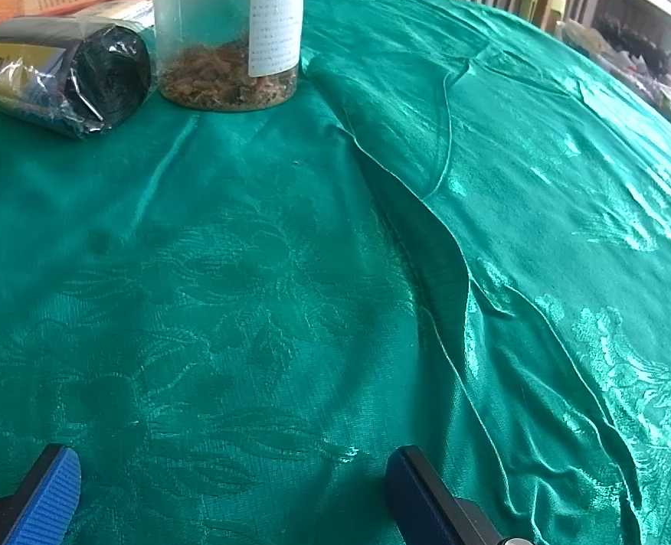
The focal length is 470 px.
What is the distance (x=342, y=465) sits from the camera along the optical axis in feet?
0.384

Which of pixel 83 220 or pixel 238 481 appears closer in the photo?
pixel 238 481

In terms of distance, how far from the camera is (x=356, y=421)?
12.7 centimetres

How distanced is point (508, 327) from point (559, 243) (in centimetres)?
7.3

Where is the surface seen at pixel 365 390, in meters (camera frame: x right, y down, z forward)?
(0.009, 0.034, 0.134)

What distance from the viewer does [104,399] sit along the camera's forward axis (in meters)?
0.117

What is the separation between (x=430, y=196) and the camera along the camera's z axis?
0.686ft

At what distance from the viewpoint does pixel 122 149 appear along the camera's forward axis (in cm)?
20.5

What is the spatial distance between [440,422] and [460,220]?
0.099 m

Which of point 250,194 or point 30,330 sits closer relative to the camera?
point 30,330

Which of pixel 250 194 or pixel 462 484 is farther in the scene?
pixel 250 194

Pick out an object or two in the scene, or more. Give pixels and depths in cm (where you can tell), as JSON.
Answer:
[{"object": "clear jar", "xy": [228, 4]}, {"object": "wrapped dark roll", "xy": [66, 75], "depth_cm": 17.8}, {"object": "green patterned cloth", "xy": [235, 295], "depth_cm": 15.1}]

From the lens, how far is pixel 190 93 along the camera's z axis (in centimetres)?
23.5

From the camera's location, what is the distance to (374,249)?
17.7 cm

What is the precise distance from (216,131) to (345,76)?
106 millimetres

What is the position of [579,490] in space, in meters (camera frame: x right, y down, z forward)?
(0.079, 0.062, 0.120)

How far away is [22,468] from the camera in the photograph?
9.7 cm

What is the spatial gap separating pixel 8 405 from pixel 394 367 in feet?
0.384
